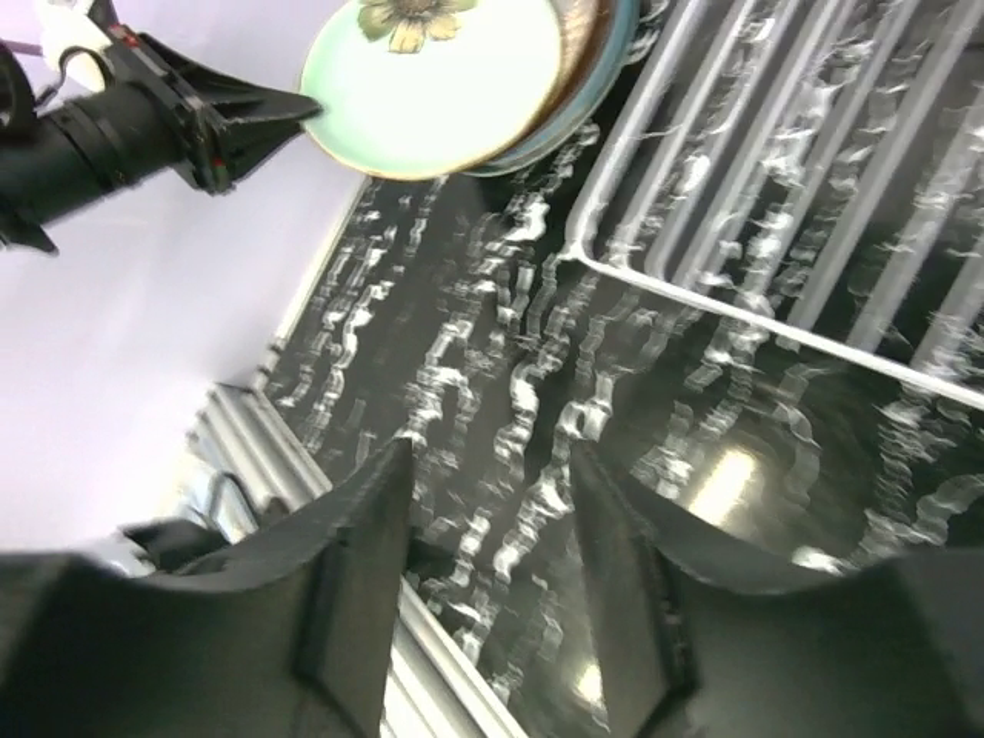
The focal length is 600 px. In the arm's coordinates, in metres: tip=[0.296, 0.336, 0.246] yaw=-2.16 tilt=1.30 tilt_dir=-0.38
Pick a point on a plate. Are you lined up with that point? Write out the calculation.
Plate: at (428, 85)
Where the gripper would land if lowered vertically: (763, 530)
Offset right in the picture ≈ -0.159 m
Offset up in the picture ≈ 0.326 m
Picture right, in the arm's axes = (cos(yaw), sin(yaw)) = (cos(-2.16), sin(-2.16)) = (-0.556, -0.831)
Picture up, in the arm's axes = (-sin(yaw), cos(yaw)) = (0.831, -0.556)
Move = offset right × picture right + offset up × picture up = -0.159 × (-0.556, -0.831) + 0.326 × (0.831, -0.556) = (0.359, -0.049) m
Target = tip + move = (0.296, 0.336) + (0.359, -0.049) = (0.655, 0.287) m
Length of the move = √(0.359² + (-0.049)²) = 0.362 m
Lined up (within 0.02 m)? 0.362 ≥ 0.02, so no
